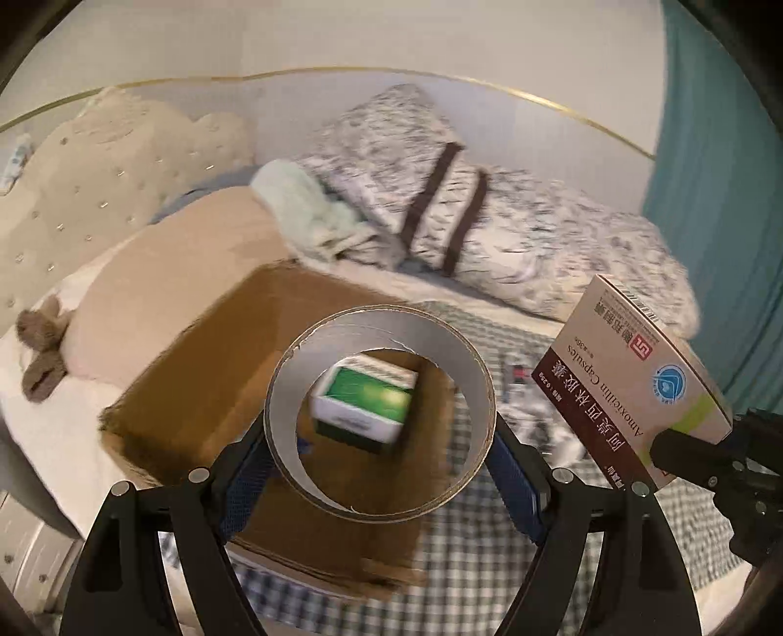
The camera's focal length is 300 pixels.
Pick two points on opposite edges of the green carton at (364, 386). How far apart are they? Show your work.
Physical span ≈ 10.1 cm
Endpoints: (345, 442), (375, 357)
Span in the image = sqrt((375 - 345)^2 + (442 - 357)^2) = 90 px
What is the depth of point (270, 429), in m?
0.092
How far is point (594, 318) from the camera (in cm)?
12.1
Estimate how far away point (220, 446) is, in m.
0.289
